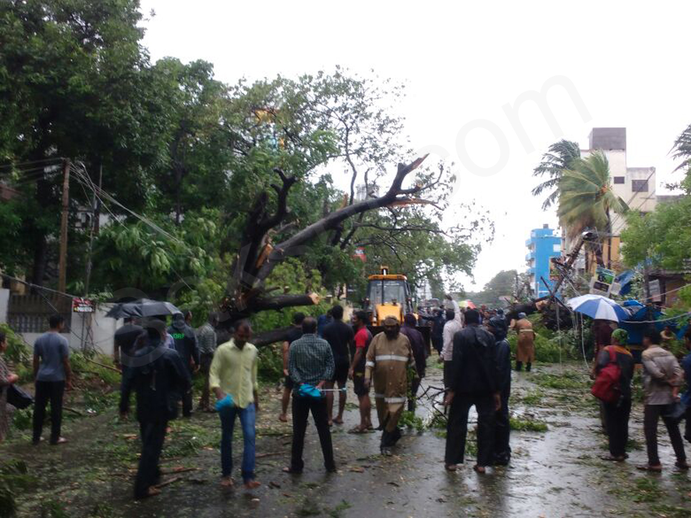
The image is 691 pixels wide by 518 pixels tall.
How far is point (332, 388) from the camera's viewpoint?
1030cm

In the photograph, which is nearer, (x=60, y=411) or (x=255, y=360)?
(x=255, y=360)

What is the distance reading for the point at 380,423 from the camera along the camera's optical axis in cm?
922

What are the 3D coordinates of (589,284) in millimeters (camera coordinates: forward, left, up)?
(26594, -9203, -967)

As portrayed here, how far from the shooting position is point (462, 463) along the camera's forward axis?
8320 millimetres

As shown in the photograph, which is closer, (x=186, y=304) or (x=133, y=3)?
(x=186, y=304)

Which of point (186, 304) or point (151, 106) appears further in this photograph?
point (151, 106)

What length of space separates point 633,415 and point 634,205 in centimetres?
4244

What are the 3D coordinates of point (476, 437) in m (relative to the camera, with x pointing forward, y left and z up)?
(8.92, -1.66, -2.26)

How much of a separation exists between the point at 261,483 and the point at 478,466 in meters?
2.47

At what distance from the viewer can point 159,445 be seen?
7.03 metres

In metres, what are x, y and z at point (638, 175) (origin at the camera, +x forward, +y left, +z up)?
(56.31, -23.44, 6.65)

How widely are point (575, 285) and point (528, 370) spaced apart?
335 inches

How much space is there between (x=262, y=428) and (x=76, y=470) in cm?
318

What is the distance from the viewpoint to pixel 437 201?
2825 cm

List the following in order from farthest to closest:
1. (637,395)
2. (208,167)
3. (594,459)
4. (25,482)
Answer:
(208,167)
(637,395)
(594,459)
(25,482)

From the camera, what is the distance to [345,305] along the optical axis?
31531 mm

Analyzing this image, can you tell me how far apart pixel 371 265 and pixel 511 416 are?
24.6 m

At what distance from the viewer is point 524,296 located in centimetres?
3959

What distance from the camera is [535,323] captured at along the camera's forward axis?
28422 mm

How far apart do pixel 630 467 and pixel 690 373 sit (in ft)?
4.71

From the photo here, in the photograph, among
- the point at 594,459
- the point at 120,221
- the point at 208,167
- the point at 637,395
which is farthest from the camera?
the point at 208,167

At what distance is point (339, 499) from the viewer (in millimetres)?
6992
